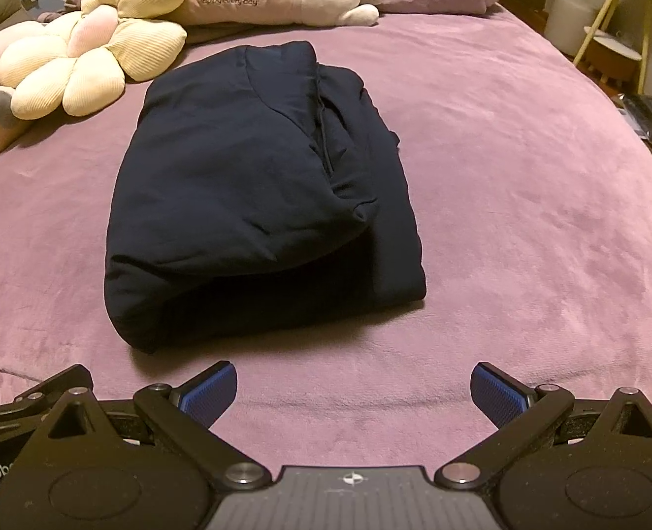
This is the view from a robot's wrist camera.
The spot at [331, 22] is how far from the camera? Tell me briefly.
The camera is 668 mm from the spot at [331, 22].
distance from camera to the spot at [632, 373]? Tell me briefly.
It's about 228 mm away.
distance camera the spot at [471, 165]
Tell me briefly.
Its depth is about 390 mm.
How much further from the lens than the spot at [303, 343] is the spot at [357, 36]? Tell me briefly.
It's 350 mm farther away.
